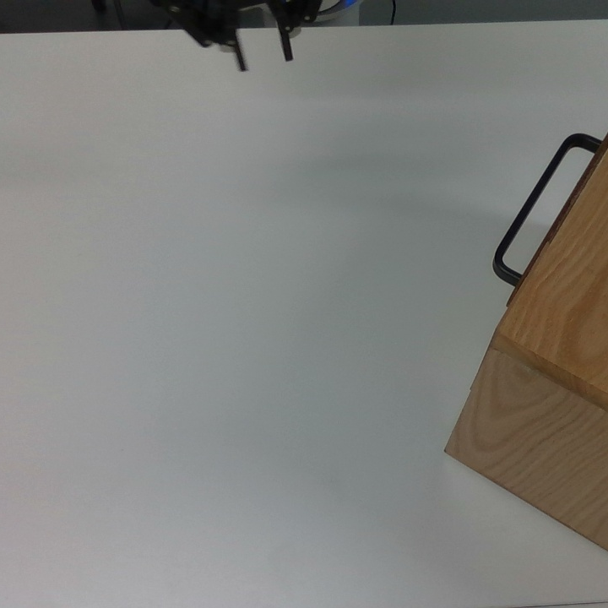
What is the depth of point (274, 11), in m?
0.614
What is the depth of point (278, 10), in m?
0.615
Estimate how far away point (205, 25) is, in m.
0.632
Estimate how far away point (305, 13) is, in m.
0.632
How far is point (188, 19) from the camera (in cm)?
60.4
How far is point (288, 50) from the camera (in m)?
0.669
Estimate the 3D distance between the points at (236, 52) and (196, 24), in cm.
5.1
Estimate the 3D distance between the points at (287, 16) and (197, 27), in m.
0.075
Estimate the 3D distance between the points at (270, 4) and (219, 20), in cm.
5.8
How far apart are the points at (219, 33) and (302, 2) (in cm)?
7.5
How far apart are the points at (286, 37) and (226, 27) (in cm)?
5.9
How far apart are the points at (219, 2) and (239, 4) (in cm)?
1.7
